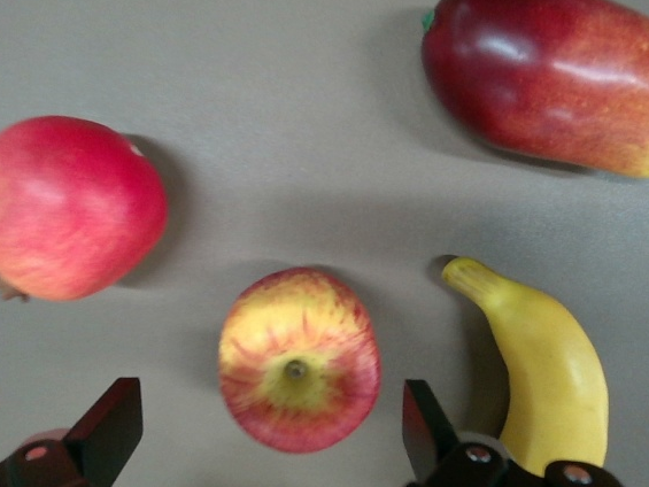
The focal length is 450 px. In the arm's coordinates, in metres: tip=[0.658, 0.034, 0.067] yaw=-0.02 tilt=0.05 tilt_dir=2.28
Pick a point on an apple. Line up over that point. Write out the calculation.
Apple: at (296, 357)
Going straight down, the gripper lands at: (274, 395)
Offset right in the picture ≈ 0.009 m
Offset up in the picture ≈ 0.014 m
Picture right, in the arm's axes = (cos(yaw), sin(yaw)) = (cos(-0.02), sin(-0.02)) = (1.000, -0.020)
Picture up, in the arm's axes = (-sin(yaw), cos(yaw)) = (0.020, 1.000)
Move = offset right · picture right + offset up · picture up = 0.009 · (1.000, -0.020) + 0.014 · (0.020, 1.000) = (0.009, 0.014) m
Goal = tip + move = (0.658, 0.034) + (0.009, 0.014) = (0.667, 0.048) m
Length of the move = √(0.009² + 0.014²) = 0.017 m
Lined up before moving (within 0.02 m)? 0.017 < 0.02, so yes
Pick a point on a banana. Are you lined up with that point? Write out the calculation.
Banana: at (549, 373)
Going straight down, the gripper lands at: (274, 395)
Offset right in the picture ≈ 0.120 m
Offset up in the picture ≈ -0.004 m
Picture right, in the arm's axes = (cos(yaw), sin(yaw)) = (cos(-0.02), sin(-0.02)) = (1.000, -0.020)
Picture up, in the arm's axes = (-sin(yaw), cos(yaw)) = (0.020, 1.000)
Move = offset right · picture right + offset up · picture up = 0.120 · (1.000, -0.020) + (-0.004) · (0.020, 1.000) = (0.120, -0.006) m
Goal = tip + move = (0.658, 0.034) + (0.120, -0.006) = (0.778, 0.028) m
Length of the move = √(0.120² + (-0.006)²) = 0.120 m
Lined up (within 0.02 m)? 0.120 ≥ 0.02, so no
